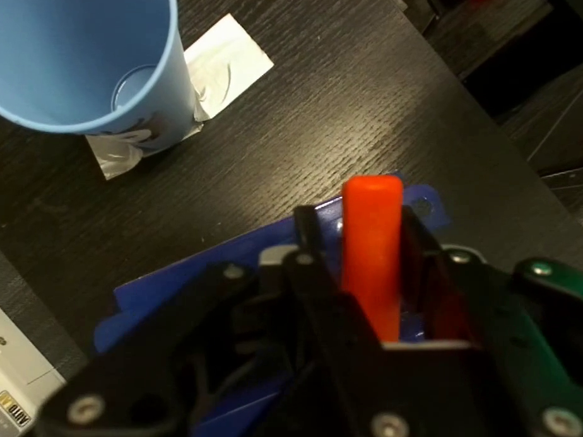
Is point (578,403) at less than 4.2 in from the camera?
Yep.
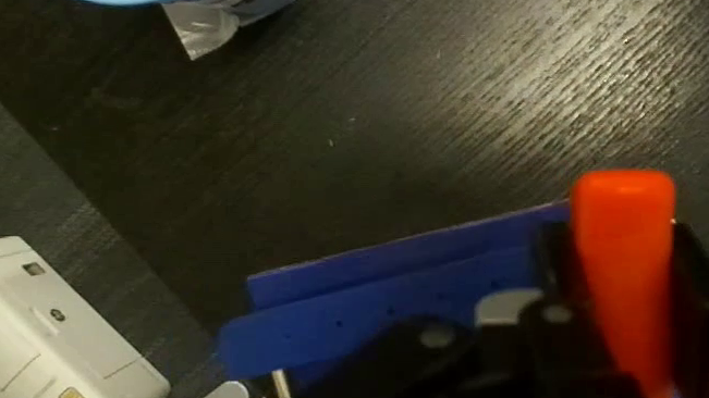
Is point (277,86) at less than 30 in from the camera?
Yep.
